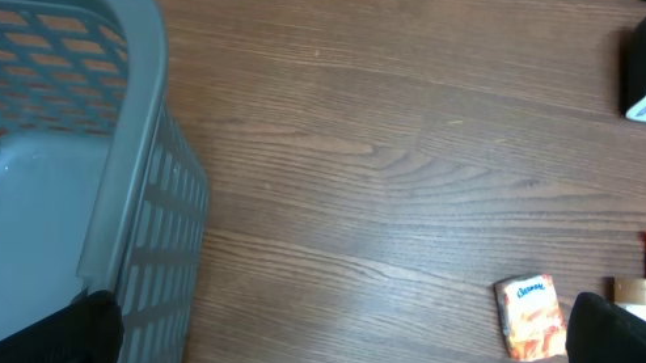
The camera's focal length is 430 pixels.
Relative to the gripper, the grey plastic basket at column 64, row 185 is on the left.
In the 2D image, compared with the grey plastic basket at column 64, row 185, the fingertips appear lower.
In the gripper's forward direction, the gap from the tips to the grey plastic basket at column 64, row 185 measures 30 centimetres.
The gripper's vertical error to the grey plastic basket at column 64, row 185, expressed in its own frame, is 13 centimetres down.
